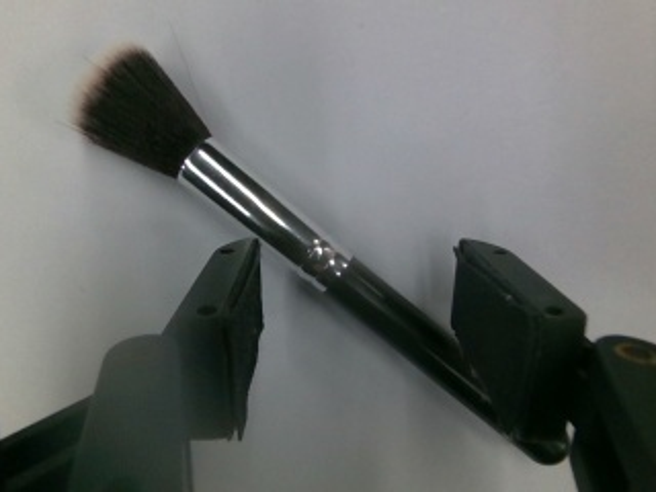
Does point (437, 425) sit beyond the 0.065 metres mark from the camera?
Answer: yes
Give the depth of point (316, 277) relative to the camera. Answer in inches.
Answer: The depth of point (316, 277) is 4.4 inches.
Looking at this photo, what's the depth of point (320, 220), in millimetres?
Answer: The z-distance from the camera to point (320, 220) is 120 millimetres.
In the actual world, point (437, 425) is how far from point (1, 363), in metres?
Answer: The distance from point (437, 425) to point (1, 363) is 0.126 metres.
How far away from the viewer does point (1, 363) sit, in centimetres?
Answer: Point (1, 363) lies at roughly 12.5 centimetres from the camera.
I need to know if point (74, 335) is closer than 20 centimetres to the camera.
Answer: yes
